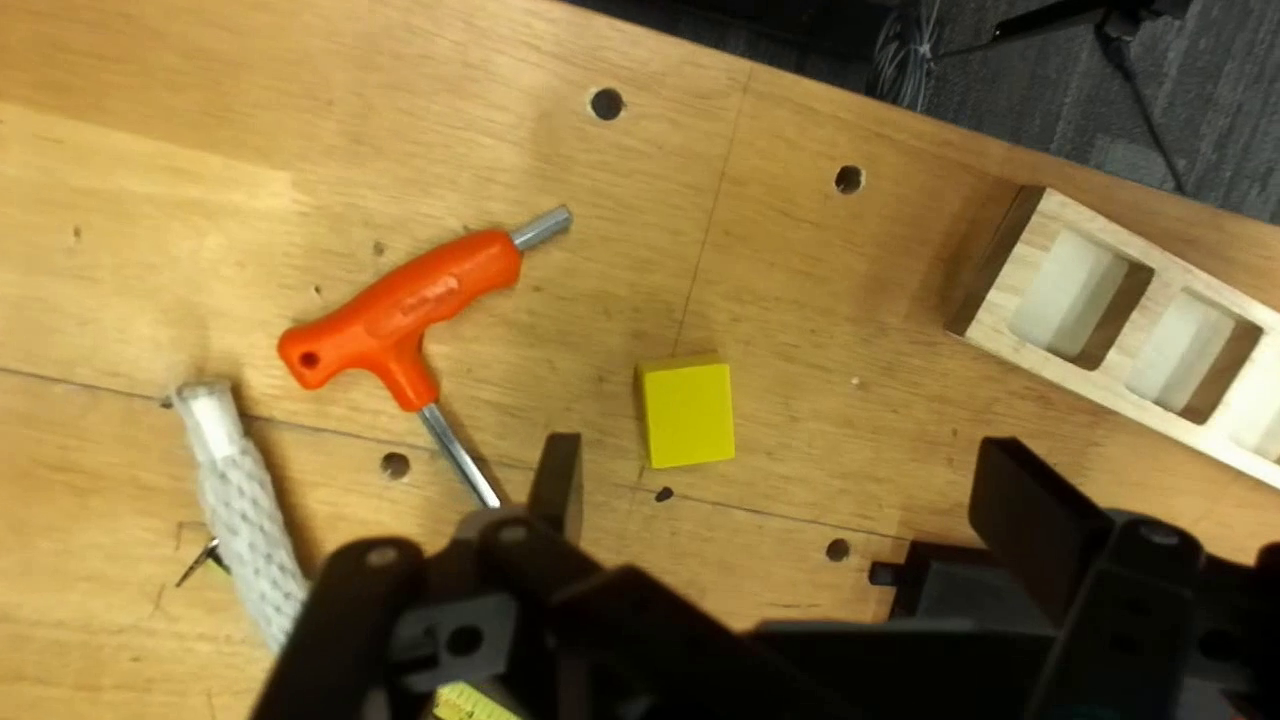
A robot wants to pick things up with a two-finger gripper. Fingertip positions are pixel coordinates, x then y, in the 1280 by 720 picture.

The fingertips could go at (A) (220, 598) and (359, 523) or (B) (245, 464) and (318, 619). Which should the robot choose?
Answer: A

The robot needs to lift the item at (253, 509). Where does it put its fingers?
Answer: [[194, 511], [319, 473]]

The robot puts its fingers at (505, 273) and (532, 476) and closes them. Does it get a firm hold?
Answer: No

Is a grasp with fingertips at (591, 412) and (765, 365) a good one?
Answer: Yes

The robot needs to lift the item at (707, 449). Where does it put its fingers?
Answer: [[606, 411], [754, 394]]

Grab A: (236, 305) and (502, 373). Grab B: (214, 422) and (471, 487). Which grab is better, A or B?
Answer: A

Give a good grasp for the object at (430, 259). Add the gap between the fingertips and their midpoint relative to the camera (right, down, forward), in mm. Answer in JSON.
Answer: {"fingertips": [[259, 297], [482, 355]], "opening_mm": 66, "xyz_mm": [-81, -11, 223]}

